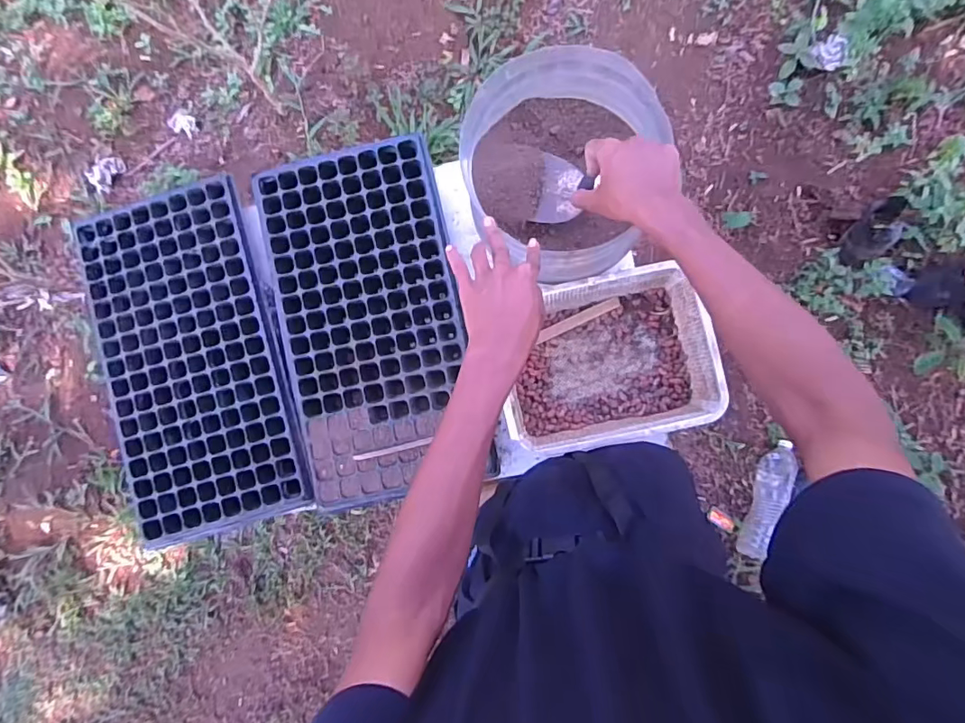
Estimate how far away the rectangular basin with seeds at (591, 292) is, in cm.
70.8
